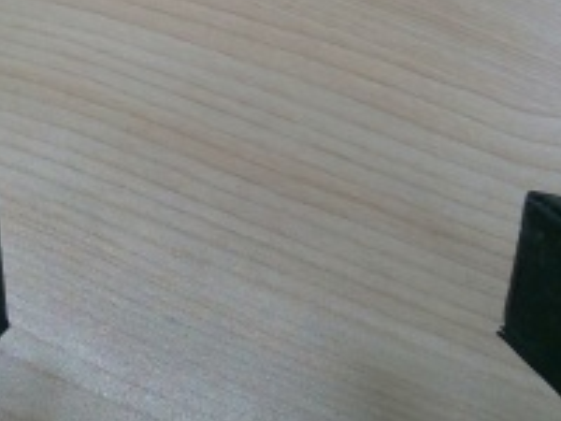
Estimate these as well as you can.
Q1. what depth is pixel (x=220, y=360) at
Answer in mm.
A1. 121 millimetres.

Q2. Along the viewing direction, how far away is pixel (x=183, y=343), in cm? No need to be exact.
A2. 12 centimetres.

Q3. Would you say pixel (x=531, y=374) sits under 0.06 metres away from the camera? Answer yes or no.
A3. No.

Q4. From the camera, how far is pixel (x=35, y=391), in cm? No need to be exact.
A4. 11 centimetres.

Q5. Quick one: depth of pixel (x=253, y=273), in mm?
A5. 131 millimetres.

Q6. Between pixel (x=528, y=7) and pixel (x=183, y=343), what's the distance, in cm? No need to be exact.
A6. 15 centimetres.

